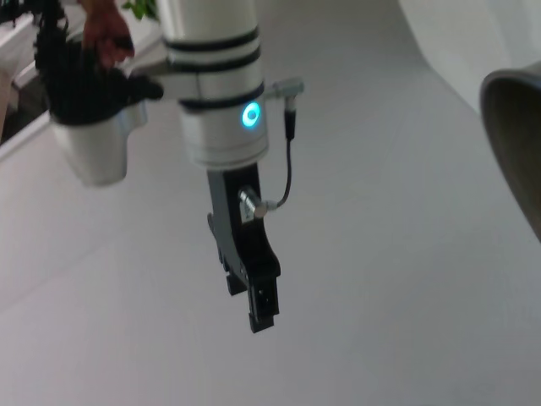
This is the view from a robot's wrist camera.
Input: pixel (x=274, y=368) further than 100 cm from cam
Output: No
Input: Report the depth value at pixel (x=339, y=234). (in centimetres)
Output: Pixel (x=339, y=234) sits about 56.7 cm away.
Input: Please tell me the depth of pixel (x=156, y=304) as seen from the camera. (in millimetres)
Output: Around 610 mm.
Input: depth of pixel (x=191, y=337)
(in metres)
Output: Around 0.578 m.
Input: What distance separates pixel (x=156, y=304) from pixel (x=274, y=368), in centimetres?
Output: 16.5 cm
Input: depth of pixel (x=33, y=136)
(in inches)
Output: Somewhere near 30.8 in.
